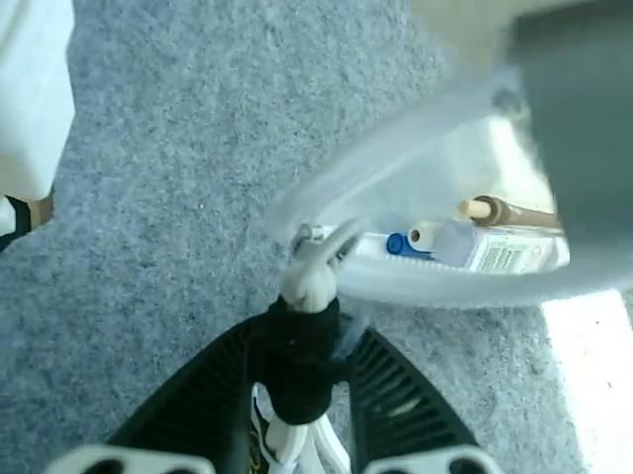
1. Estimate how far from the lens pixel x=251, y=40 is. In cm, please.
approximately 24.5 cm
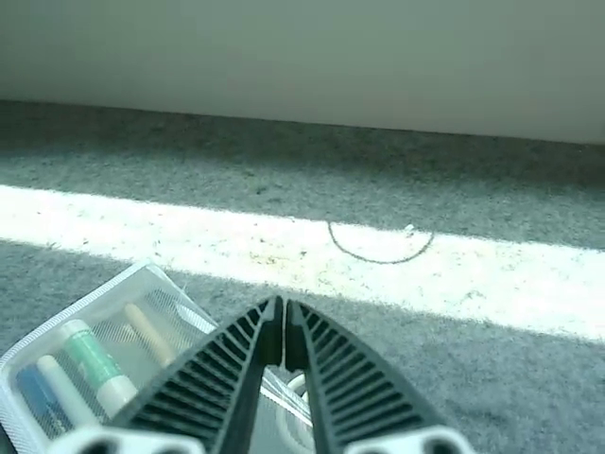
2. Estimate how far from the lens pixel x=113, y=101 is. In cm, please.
approximately 55.2 cm
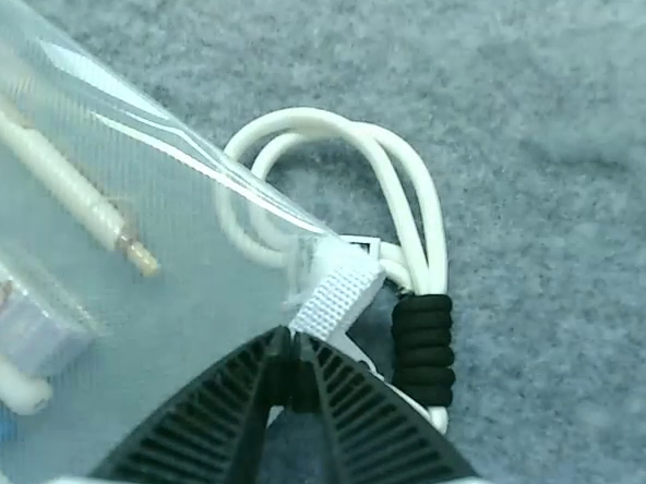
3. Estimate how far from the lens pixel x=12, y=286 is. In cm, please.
approximately 13.8 cm
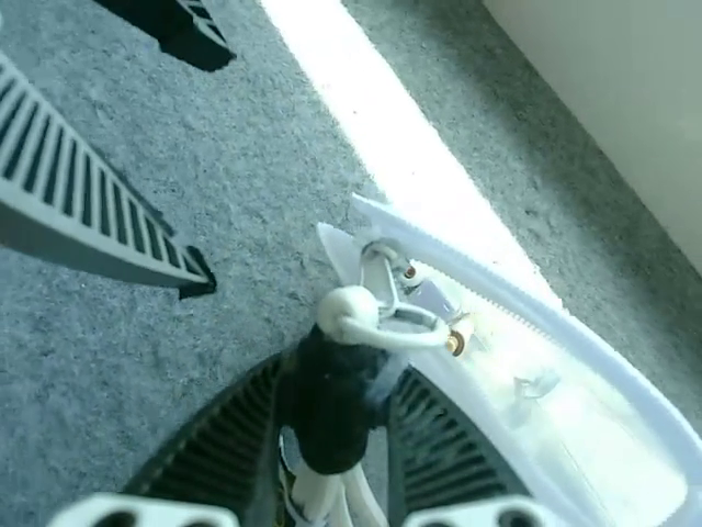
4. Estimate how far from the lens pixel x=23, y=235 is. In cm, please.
approximately 8.1 cm
